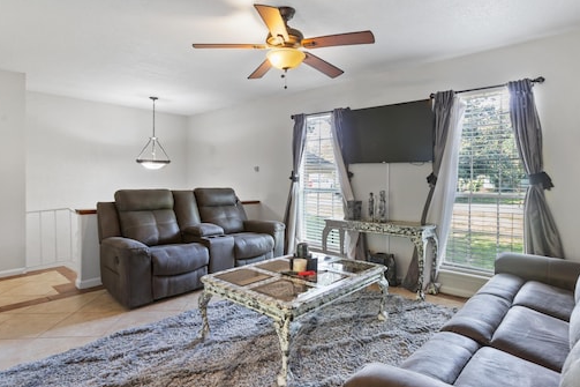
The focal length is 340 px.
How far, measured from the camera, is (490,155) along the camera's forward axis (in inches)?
134

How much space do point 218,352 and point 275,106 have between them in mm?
3971

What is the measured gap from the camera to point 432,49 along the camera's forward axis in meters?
3.35

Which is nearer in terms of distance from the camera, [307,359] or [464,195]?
[307,359]

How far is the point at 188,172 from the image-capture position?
742 centimetres

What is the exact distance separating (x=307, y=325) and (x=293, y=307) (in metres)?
0.93

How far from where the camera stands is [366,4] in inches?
99.1

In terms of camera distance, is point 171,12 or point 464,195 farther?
point 464,195

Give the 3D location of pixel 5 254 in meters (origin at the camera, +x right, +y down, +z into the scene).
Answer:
(-3.59, 0.77, 4.45)

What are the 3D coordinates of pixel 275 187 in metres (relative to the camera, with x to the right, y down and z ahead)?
(-0.23, -0.10, 5.54)

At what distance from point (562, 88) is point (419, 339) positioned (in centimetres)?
258

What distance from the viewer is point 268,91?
5.23 metres

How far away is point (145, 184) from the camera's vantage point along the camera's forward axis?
6867 mm

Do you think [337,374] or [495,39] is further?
[495,39]

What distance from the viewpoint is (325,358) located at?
2.34 m

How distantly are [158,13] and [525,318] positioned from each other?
3363mm

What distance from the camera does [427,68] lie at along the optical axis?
3775mm

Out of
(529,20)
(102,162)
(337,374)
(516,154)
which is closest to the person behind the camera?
(337,374)

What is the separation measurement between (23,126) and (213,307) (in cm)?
360

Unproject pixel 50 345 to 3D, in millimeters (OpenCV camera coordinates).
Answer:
(-1807, 1150, 2652)

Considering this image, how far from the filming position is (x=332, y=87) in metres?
4.68

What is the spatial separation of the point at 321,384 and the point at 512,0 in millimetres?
2989

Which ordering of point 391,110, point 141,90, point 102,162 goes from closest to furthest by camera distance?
point 391,110 < point 141,90 < point 102,162
